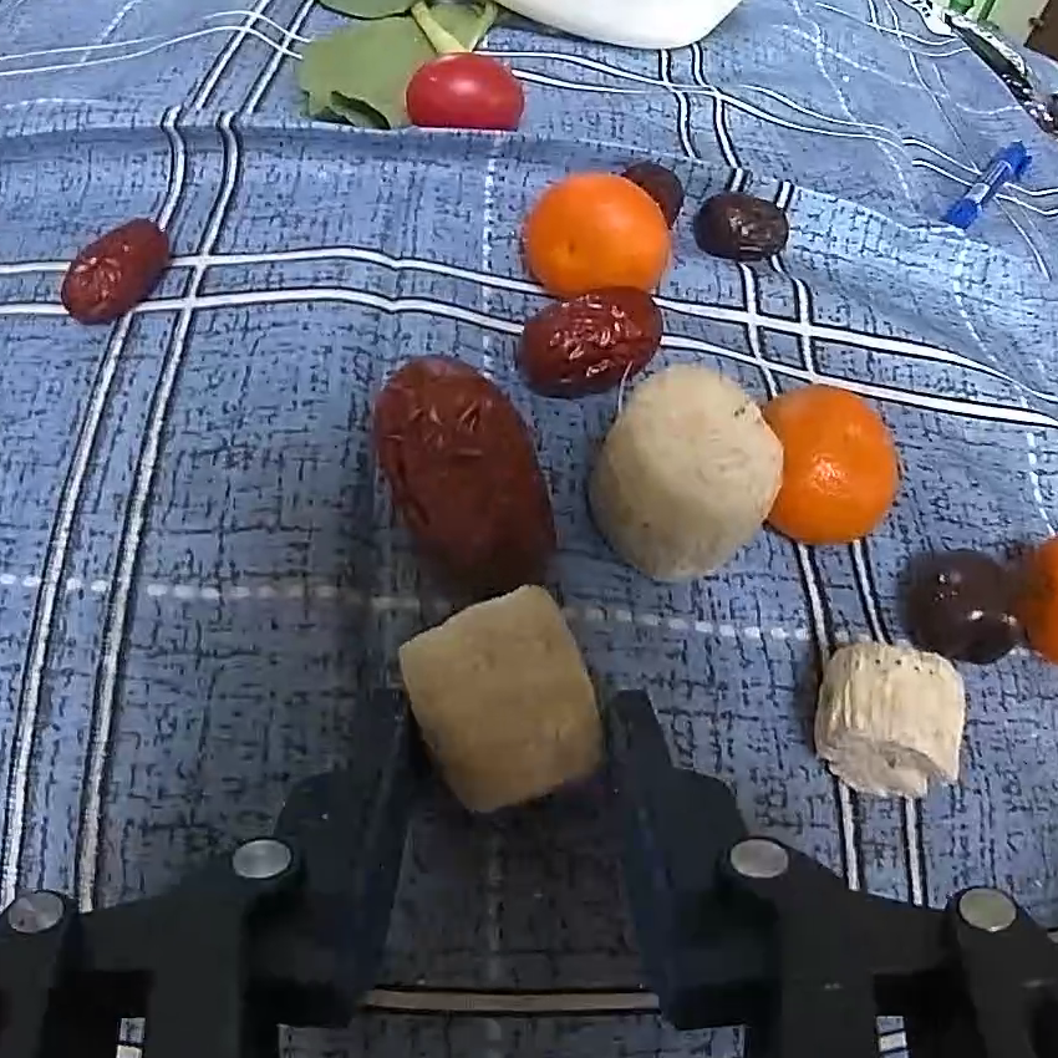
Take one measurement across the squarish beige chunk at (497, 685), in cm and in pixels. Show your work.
True span ≈ 3.1 cm
Edges: (468, 608), (540, 798)
Span in the image = √((540 - 468)² + (798 - 608)²) = 203 px
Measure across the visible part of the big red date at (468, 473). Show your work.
True span ≈ 2.7 cm
Edges: (388, 495), (537, 455)
Span in the image = √((537 - 388)² + (495 - 455)²) = 154 px
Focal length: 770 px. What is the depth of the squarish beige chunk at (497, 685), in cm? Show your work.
Distance from the camera = focal length × true span / span in the image = 770 × 3.1 / 203 = 11.8 cm
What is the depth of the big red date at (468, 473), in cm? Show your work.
Distance from the camera = focal length × true span / span in the image = 770 × 2.7 / 154 = 13.5 cm
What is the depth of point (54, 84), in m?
0.205
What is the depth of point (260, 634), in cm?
13.0
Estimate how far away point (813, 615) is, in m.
0.150
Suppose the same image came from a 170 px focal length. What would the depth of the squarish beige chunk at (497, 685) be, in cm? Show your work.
Distance from the camera = focal length × true span / span in the image = 170 × 3.1 / 203 = 2.6 cm
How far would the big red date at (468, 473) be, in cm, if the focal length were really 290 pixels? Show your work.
Distance from the camera = focal length × true span / span in the image = 290 × 2.7 / 154 = 5.1 cm
